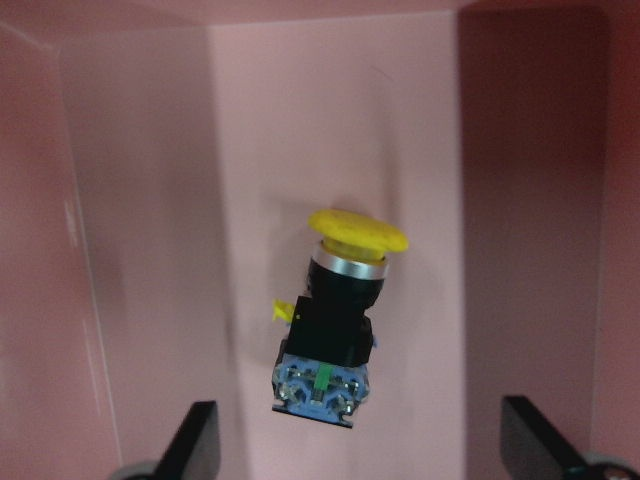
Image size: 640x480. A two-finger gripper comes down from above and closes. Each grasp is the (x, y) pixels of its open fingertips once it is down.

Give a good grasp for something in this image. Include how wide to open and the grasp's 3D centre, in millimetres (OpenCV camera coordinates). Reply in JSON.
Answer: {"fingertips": [[251, 289], [398, 320]], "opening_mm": 62, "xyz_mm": [2, 26, 191]}

